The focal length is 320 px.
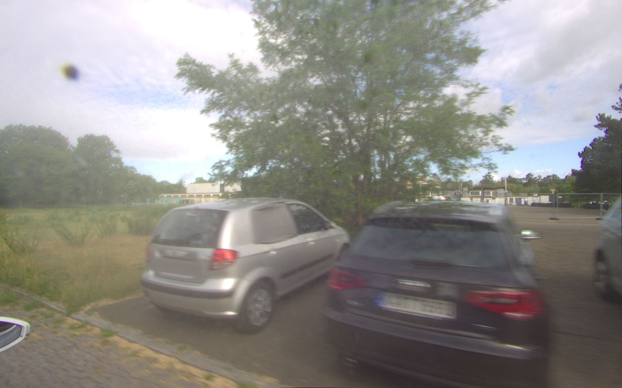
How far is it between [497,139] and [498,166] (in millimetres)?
1055

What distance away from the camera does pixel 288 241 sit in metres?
4.28

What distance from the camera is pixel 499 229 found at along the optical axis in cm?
234

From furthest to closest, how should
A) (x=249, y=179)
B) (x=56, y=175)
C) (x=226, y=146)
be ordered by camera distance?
(x=56, y=175)
(x=226, y=146)
(x=249, y=179)

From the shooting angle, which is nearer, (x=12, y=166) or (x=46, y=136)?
(x=12, y=166)

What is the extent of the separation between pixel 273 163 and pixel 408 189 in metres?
9.42

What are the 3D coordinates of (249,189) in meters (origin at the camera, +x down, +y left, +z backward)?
(-0.25, 1.66, -8.49)

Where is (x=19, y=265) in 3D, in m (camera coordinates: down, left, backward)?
(1.29, 5.95, -6.48)

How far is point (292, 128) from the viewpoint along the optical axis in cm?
793

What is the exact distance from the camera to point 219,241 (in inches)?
135

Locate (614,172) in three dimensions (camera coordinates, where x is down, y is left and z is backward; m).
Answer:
(-2.79, -32.48, -34.12)

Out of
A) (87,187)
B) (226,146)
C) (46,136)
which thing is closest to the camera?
(226,146)

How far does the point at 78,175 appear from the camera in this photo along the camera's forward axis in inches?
2000

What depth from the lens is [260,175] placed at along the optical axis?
1013 cm

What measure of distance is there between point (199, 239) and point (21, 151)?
230ft

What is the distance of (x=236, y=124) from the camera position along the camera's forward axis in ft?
22.6

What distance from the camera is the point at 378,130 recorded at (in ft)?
29.9

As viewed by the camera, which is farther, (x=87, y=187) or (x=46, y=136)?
(x=46, y=136)

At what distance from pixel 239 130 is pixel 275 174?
2.30 m

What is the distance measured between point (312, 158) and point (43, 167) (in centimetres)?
6423

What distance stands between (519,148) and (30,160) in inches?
2696

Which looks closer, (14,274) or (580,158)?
(14,274)

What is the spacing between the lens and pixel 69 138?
74109 mm
